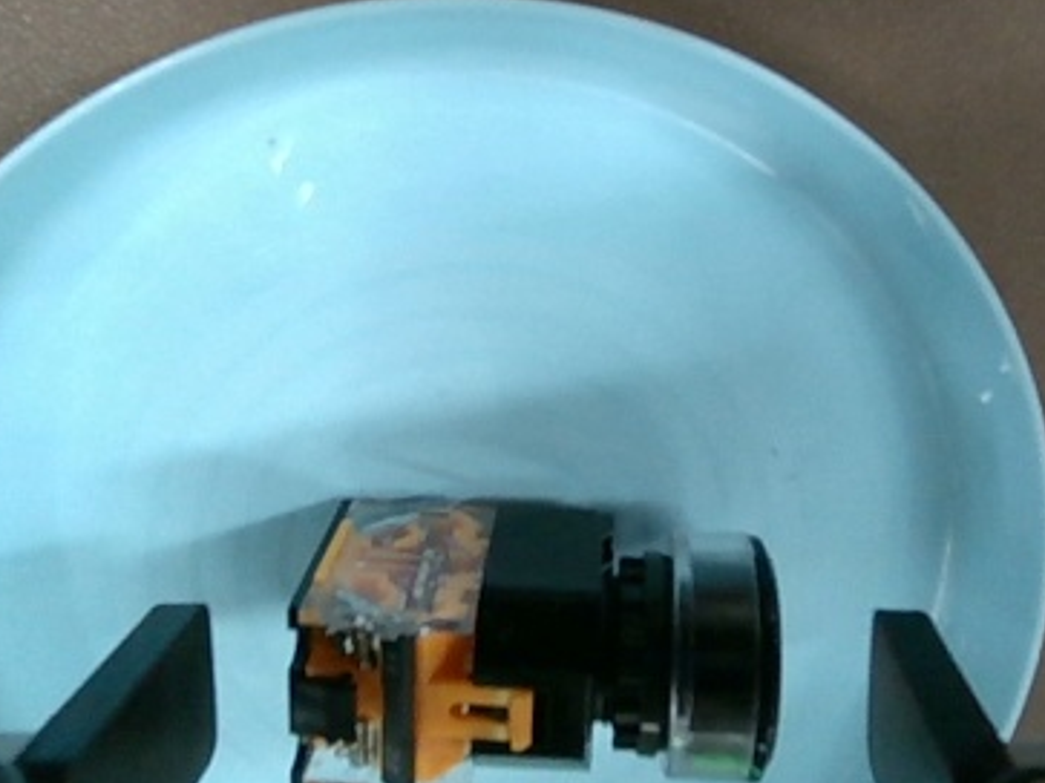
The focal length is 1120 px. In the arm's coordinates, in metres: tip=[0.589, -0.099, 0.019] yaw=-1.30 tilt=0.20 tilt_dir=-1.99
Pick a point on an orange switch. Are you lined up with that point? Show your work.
Orange switch: pixel (534, 649)
Where the gripper would land: (540, 670)
Offset right in the picture ≈ -0.002 m
Offset up in the picture ≈ 0.012 m
Picture right, in the arm's axes = (cos(yaw), sin(yaw)) = (cos(-1.30), sin(-1.30)) = (0.267, -0.964)
Picture up, in the arm's axes = (-sin(yaw), cos(yaw)) = (0.964, 0.267)
Move = offset right × picture right + offset up × picture up = -0.002 × (0.267, -0.964) + 0.012 × (0.964, 0.267) = (0.011, 0.005) m
New position = tip + move = (0.589, -0.099) + (0.011, 0.005) = (0.600, -0.094) m
Distance to move = √(0.011² + 0.005²) = 0.012 m
Lined up (within 0.02 m)? 0.012 < 0.02, so yes
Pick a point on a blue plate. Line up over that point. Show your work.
Blue plate: pixel (59, 323)
Where the gripper would land: (540, 670)
Offset right in the picture ≈ -0.067 m
Offset up in the picture ≈ 0.053 m
Picture right, in the arm's axes = (cos(yaw), sin(yaw)) = (cos(-1.30), sin(-1.30)) = (0.267, -0.964)
Picture up, in the arm's axes = (-sin(yaw), cos(yaw)) = (0.964, 0.267)
Move = offset right × picture right + offset up × picture up = -0.067 × (0.267, -0.964) + 0.053 × (0.964, 0.267) = (0.033, 0.079) m
New position = tip + move = (0.589, -0.099) + (0.033, 0.079) = (0.622, -0.020) m
Distance to move = √(0.033² + 0.079²) = 0.086 m
Lined up before moving (within 0.02 m)? 0.086 ≥ 0.02, so no
